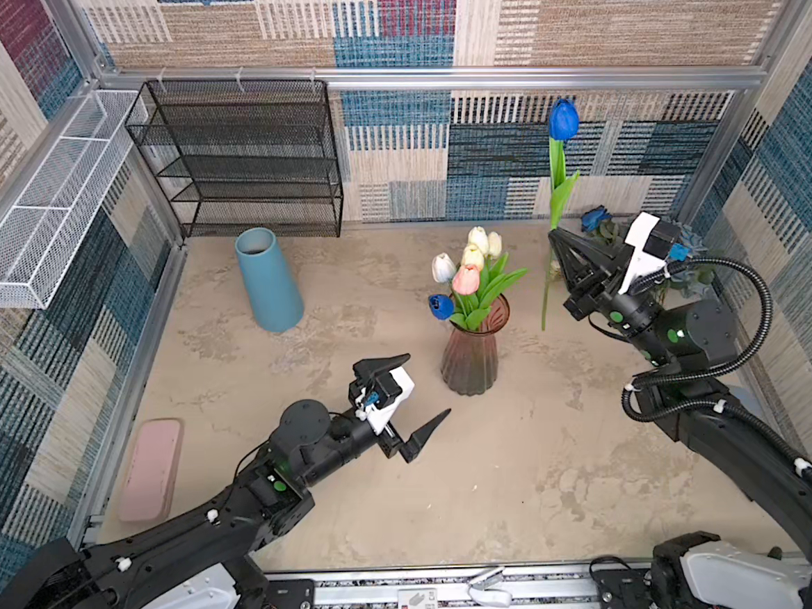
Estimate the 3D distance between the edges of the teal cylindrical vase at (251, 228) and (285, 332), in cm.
23.2
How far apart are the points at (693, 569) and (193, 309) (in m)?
0.95
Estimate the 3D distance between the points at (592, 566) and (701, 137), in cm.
87.6
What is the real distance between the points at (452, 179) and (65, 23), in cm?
76.2
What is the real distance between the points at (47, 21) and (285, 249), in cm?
57.7
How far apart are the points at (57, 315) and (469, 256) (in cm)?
66.3
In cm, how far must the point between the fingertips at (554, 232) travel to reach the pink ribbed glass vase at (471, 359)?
37.1
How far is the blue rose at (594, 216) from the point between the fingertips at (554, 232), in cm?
58.1
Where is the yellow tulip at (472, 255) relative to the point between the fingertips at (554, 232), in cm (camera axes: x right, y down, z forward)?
-9.5, 2.6, 7.8
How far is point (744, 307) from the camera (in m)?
1.08
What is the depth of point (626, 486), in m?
0.86
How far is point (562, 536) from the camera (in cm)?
81.2
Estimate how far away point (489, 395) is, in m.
0.97
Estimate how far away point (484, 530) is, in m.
0.81
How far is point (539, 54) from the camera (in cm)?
97.4
